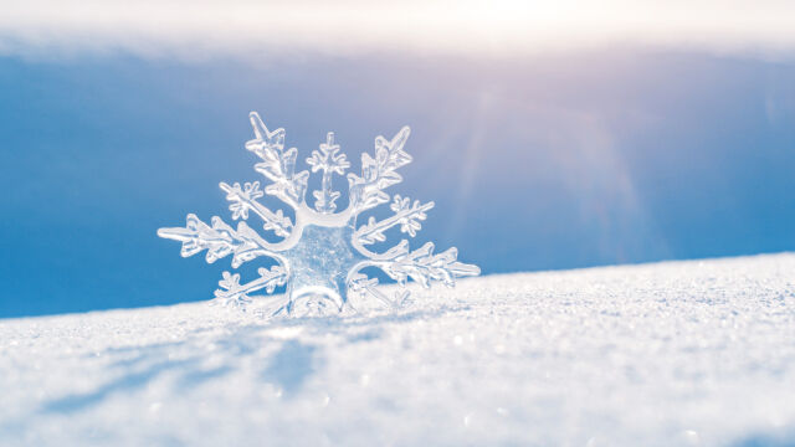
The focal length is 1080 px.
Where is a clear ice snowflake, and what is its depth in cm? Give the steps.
Pixel: (319, 231)
Edge pixels: (160, 229), (478, 268)
Apparent size = sqrt((478 - 160)^2 + (268 - 229)^2) = 320 px
Real size: about 8.0 cm
Depth = focal length * real size / apparent size = 1080 * 8.0 / 320 = 27.0 cm
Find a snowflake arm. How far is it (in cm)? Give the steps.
Pixel: (220, 241)
Edge pixels: (158, 230), (281, 256)
Apparent size = sqrt((281 - 158)^2 + (256 - 230)^2) = 126 px
Real size: about 3.1 cm
Depth = focal length * real size / apparent size = 1080 * 3.1 / 126 = 26.6 cm
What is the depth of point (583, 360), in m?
0.216
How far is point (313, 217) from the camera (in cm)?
26.8
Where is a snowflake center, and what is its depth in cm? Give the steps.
Pixel: (321, 266)
Edge pixels: (304, 309), (336, 227)
Apparent size = sqrt((336 - 304)^2 + (309 - 227)^2) = 88 px
Real size: about 2.2 cm
Depth = focal length * real size / apparent size = 1080 * 2.2 / 88 = 27.0 cm
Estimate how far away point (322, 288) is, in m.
0.269
